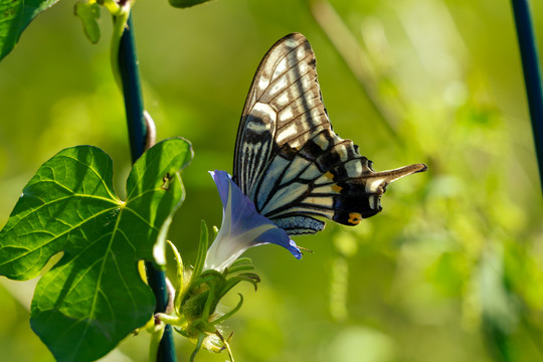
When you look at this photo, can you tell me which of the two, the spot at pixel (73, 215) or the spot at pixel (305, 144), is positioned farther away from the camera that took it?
spot at pixel (305, 144)
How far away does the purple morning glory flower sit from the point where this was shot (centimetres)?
26.8
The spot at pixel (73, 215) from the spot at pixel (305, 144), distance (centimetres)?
7.3
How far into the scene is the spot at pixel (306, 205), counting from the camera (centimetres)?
29.1
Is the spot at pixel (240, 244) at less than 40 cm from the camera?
yes
